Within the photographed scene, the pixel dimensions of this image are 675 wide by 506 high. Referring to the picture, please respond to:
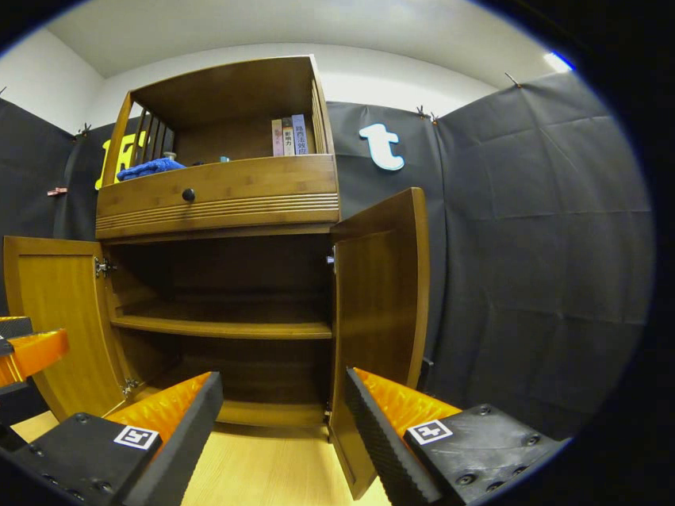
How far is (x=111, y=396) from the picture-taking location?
0.328 meters

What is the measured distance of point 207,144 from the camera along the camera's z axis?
0.768 metres

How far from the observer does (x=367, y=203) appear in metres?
1.049

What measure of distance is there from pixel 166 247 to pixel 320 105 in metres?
0.702

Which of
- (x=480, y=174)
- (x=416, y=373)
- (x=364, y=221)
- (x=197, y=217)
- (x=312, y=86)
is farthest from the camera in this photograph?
(x=480, y=174)

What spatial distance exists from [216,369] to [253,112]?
1.045 m

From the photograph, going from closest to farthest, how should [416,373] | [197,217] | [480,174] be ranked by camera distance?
1. [416,373]
2. [197,217]
3. [480,174]

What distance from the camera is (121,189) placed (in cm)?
39.5

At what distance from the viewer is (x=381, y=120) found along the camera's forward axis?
1090mm

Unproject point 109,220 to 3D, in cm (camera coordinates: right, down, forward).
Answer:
(-48.9, -9.1, 38.6)

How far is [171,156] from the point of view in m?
0.645

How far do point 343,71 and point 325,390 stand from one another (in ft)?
5.516

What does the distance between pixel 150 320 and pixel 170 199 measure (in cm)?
33.2

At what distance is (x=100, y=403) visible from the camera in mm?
280

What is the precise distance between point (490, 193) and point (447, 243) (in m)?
0.337

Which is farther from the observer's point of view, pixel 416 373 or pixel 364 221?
pixel 364 221

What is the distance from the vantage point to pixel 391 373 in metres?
0.225

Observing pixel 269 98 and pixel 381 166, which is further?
pixel 381 166

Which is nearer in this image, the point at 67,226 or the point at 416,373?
the point at 416,373

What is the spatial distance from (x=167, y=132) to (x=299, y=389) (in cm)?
113.6

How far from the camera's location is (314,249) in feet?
2.713

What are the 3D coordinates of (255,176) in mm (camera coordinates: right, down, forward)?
(-150, -167, 442)

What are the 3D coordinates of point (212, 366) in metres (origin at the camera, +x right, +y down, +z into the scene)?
(-0.416, 0.457, 0.729)
